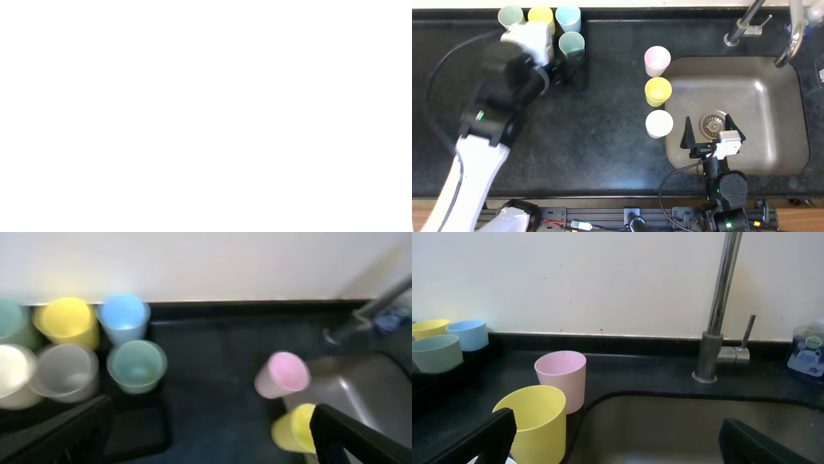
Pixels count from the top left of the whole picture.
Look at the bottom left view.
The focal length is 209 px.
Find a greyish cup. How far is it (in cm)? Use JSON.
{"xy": [65, 370], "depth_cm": 29.4}
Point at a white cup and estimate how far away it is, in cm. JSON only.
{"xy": [13, 373], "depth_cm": 25.6}
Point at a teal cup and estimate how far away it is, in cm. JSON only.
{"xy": [136, 363], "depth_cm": 31.8}
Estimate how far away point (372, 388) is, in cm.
53.3
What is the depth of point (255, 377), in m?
0.446
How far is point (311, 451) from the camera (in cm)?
30.6
